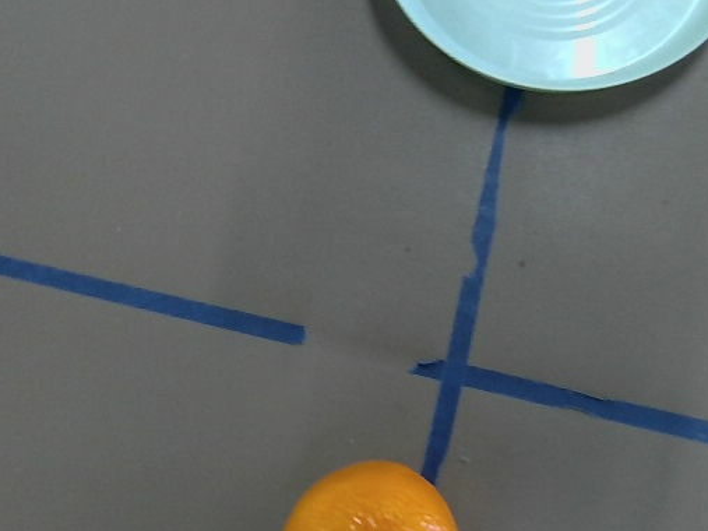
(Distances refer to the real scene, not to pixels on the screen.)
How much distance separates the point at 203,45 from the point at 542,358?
23.3cm

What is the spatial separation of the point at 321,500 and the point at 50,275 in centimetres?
18.0

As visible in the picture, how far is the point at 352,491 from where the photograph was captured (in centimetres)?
24.7

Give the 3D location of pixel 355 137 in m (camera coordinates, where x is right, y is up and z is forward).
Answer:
(0.001, 0.064, 0.323)

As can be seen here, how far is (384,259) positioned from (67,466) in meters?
0.18

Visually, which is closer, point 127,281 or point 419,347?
point 419,347

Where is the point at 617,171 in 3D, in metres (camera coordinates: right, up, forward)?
(0.127, 0.045, 0.306)

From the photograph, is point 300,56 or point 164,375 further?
point 300,56

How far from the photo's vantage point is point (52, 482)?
1.007 feet

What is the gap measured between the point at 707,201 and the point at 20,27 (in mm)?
364

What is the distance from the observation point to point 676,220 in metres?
0.30

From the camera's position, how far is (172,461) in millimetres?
303

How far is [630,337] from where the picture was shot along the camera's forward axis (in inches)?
11.47

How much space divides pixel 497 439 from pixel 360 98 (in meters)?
0.18

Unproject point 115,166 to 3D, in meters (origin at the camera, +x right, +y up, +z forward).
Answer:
(-0.121, 0.050, 0.334)

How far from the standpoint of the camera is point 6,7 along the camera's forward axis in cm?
35.8

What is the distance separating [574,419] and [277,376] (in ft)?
0.45

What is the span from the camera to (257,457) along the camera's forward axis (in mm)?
299

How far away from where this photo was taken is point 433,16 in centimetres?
32.0

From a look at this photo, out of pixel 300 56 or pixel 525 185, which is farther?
pixel 300 56

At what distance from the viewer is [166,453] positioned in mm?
304
